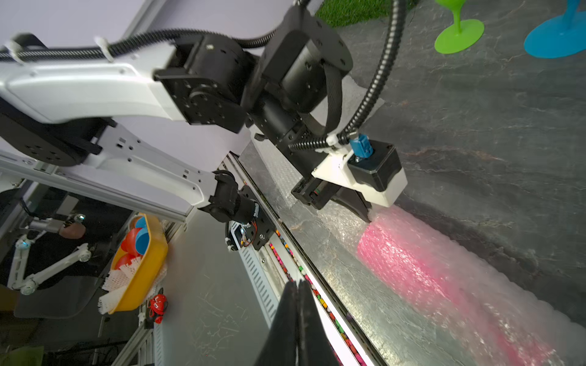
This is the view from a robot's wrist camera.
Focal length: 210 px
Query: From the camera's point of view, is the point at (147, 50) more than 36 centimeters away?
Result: No
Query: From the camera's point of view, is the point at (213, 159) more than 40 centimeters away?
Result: Yes
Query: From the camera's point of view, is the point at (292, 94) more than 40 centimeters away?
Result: No
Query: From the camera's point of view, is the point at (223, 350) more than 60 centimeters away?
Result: No
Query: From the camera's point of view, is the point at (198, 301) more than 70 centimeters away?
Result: No
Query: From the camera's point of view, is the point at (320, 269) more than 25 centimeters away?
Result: Yes
